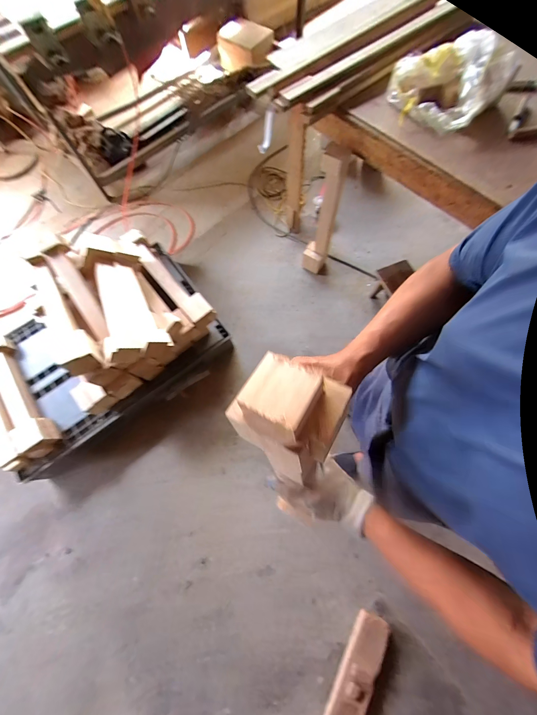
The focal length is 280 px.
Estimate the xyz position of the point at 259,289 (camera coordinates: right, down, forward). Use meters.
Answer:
(-0.051, -0.385, 1.594)

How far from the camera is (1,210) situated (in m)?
1.76

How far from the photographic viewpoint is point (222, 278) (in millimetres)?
1614

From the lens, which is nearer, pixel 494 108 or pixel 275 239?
pixel 494 108

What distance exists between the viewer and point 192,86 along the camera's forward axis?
159.5cm

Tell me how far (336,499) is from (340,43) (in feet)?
4.84

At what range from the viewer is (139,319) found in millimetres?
1096

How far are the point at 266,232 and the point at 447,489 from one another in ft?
5.31

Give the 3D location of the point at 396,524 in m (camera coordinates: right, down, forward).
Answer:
(0.205, 0.268, 0.449)

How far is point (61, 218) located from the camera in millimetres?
1767

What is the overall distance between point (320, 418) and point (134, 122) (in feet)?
6.87

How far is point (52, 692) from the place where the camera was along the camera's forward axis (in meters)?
1.11

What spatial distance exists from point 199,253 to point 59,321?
790 millimetres

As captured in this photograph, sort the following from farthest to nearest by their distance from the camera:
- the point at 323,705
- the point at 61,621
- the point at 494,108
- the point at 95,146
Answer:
the point at 95,146 > the point at 61,621 > the point at 323,705 > the point at 494,108

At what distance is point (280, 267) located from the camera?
1.61 meters

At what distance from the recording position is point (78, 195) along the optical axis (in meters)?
1.80

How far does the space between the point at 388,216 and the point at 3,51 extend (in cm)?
186.6

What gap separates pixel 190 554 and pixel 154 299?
1.15m

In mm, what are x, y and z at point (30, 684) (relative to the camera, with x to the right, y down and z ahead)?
(-956, 1315, 1127)

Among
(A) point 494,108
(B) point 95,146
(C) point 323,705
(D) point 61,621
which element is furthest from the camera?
(B) point 95,146

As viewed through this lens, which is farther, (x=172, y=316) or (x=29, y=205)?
(x=29, y=205)

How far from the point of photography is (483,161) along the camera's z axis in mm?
921

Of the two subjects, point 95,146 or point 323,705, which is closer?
point 323,705
